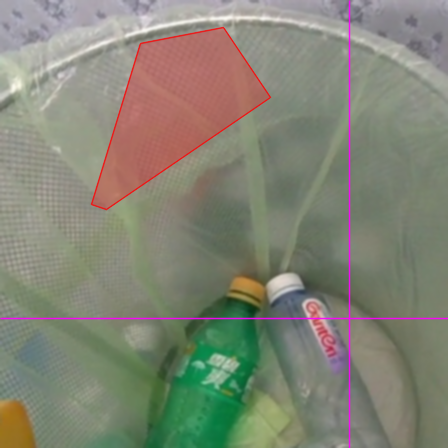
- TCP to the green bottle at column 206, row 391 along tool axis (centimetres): 22.8
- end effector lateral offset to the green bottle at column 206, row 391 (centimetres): left by 5.8
